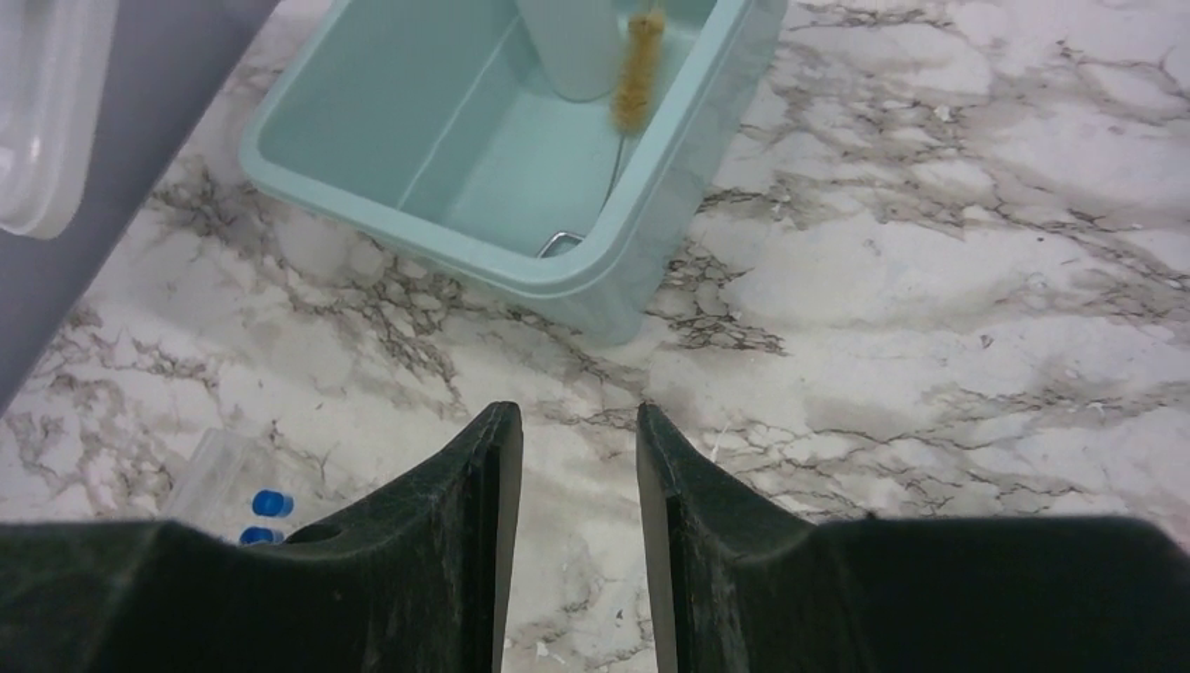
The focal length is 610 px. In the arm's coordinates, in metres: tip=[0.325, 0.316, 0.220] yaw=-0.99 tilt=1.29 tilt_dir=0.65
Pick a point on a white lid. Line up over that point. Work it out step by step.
White lid: at (55, 31)
Going straight down, the gripper lands at: (680, 520)
Offset right in the image ≈ -0.219 m
Offset up in the image ≈ 0.176 m
Image right, in the arm's axes = (cos(yaw), sin(yaw)) = (cos(-0.99), sin(-0.99)) = (0.549, -0.836)
Image up, in the arm's axes = (-sin(yaw), cos(yaw)) = (0.836, 0.549)
Move = offset right × image right + offset up × image up = -0.219 × (0.549, -0.836) + 0.176 × (0.836, 0.549) = (0.027, 0.280) m
Goal = tip + move = (0.325, 0.316) + (0.027, 0.280) = (0.352, 0.596) m
Distance to move = √(0.027² + 0.280²) = 0.281 m
Already lined up (within 0.02 m)? 0.281 ≥ 0.02, so no
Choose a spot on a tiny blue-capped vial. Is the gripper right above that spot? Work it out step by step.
Tiny blue-capped vial: at (270, 504)
Going straight down, the gripper lands at: (680, 520)
Offset right in the image ≈ -0.190 m
Offset up in the image ≈ 0.004 m
Image right, in the arm's axes = (cos(yaw), sin(yaw)) = (cos(-0.99), sin(-0.99)) = (0.549, -0.836)
Image up, in the arm's axes = (-sin(yaw), cos(yaw)) = (0.836, 0.549)
Move = offset right × image right + offset up × image up = -0.190 × (0.549, -0.836) + 0.004 × (0.836, 0.549) = (-0.101, 0.161) m
Goal = tip + move = (0.325, 0.316) + (-0.101, 0.161) = (0.224, 0.477) m
Distance to move = √((-0.101)² + 0.161²) = 0.190 m
Lined up (within 0.02 m)? 0.190 ≥ 0.02, so no
